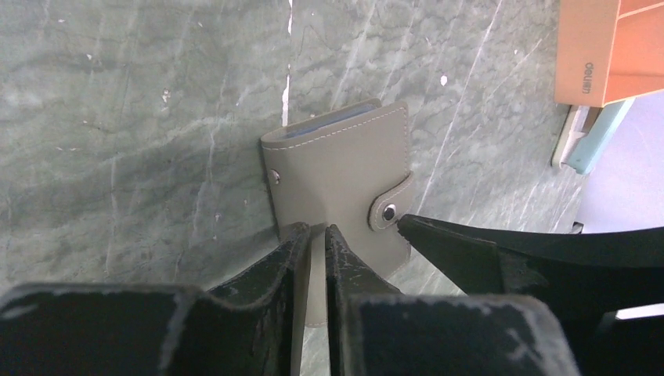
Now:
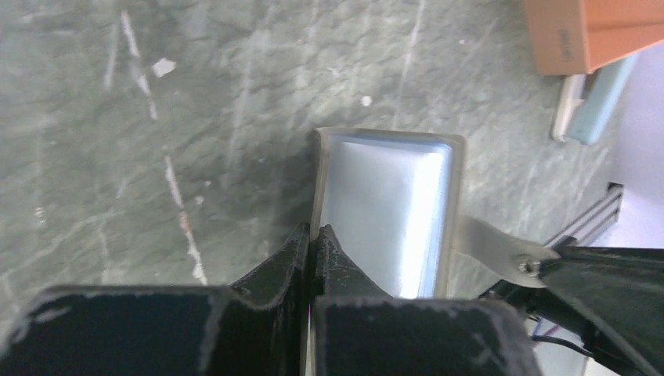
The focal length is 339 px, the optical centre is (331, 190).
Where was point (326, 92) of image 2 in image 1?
[419, 60]
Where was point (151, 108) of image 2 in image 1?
[289, 20]
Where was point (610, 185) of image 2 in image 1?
[574, 223]
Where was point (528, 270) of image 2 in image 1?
moved
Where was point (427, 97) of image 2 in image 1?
[483, 93]
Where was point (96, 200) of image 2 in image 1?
[218, 102]
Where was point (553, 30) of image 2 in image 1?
[581, 63]
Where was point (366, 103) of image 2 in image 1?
[443, 82]
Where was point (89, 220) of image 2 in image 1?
[206, 121]
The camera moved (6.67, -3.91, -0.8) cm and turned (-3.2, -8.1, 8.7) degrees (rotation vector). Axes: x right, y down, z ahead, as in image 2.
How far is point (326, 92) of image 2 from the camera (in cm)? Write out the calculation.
Match in image 1: (419, 60)
Lens distortion: small
Corrected for the turn = (419, 60) rotated by (3.2, 8.1, -8.7) degrees = (451, 15)
Disparity in x = 451 - 326 = 125 px
Pixels from centre = 451 - 331 = 120 px
Depth = (focal length * move right - pixels from centre * move ahead) / disparity = (339 * 6.67 - 120 * (-0.8)) / 125 = (2261.13 - (-96)) / 125 = 2357.13 / 125 = 18.9 cm
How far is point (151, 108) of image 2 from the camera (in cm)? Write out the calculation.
Match in image 1: (289, 20)
Lens distortion: small
Corrected for the turn = (289, 20) rotated by (3.2, 8.1, -8.7) degrees = (309, 3)
Disparity in x = 309 - 151 = 158 px
Pixels from centre = 309 - 331 = -22 px
Depth = (focal length * move right - pixels from centre * move ahead) / disparity = (339 * 6.67 - (-22) * (-0.8)) / 158 = (2261.13 - 17.6) / 158 = 2243.53 / 158 = 14.2 cm
